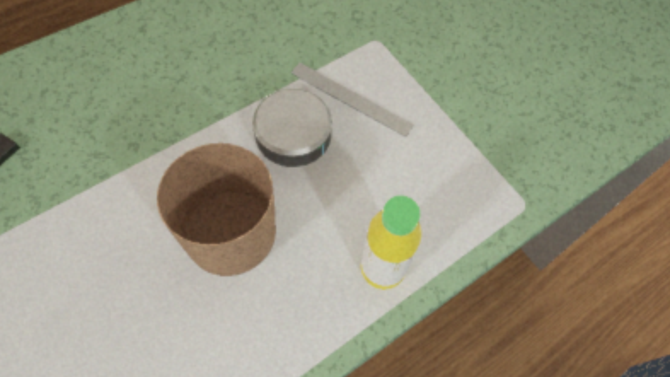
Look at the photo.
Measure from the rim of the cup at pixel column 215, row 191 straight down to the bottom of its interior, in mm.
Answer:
94
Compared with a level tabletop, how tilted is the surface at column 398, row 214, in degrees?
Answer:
0
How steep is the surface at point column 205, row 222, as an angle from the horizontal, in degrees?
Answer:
0
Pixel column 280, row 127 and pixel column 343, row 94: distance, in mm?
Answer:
100
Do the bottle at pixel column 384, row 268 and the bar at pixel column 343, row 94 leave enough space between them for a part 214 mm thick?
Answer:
nope
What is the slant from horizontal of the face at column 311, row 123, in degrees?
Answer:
0
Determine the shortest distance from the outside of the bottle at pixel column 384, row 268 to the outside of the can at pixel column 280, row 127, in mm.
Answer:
115
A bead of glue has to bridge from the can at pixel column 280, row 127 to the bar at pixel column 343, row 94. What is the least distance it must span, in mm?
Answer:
26
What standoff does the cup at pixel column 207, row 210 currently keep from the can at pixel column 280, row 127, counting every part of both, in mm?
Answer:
42
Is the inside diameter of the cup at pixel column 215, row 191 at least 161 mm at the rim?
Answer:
nope
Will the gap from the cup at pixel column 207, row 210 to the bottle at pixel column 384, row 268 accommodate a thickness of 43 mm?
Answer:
yep
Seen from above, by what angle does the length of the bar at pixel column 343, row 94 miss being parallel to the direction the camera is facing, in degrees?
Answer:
61
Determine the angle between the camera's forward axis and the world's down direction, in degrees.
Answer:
26
